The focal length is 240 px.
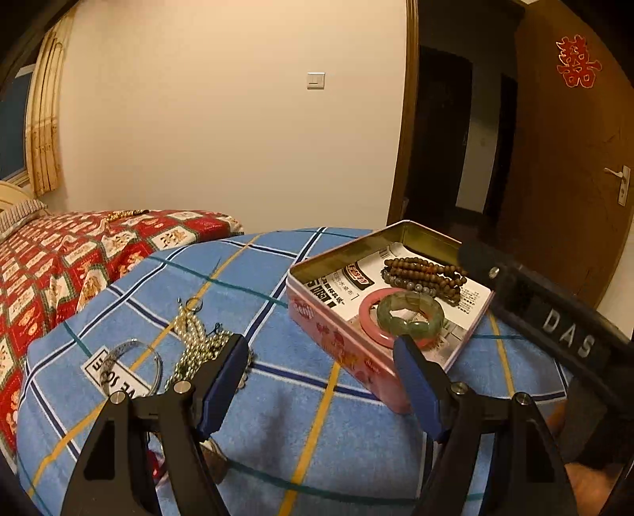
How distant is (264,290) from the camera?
25.4 cm

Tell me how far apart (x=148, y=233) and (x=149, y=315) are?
25.5 cm

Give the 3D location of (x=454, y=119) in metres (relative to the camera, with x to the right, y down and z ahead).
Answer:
(1.551, -1.769, 2.078)

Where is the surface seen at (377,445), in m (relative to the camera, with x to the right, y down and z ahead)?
(0.037, 0.112, 0.128)

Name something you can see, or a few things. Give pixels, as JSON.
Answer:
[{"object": "silver bangle", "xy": [131, 357]}, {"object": "pink bangle", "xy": [371, 324]}, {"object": "red patterned bedspread", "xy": [60, 270]}, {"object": "gold chain", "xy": [123, 215]}, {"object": "green bangle", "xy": [412, 316]}, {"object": "brown bead string", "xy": [428, 274]}]

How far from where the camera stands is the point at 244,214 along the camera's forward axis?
4.623 ft

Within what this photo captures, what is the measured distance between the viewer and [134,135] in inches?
45.30

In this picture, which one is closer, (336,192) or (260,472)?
(260,472)

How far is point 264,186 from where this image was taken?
4.254 ft

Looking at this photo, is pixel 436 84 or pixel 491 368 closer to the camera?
pixel 491 368

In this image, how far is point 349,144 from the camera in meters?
1.115

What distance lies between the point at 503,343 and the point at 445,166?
290.8 cm

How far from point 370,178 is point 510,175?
0.993 meters

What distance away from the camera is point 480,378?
0.165 m

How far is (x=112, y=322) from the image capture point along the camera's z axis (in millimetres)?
181

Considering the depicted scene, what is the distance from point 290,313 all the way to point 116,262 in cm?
30.1

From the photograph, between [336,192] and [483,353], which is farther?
[336,192]

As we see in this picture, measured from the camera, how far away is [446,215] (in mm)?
2677
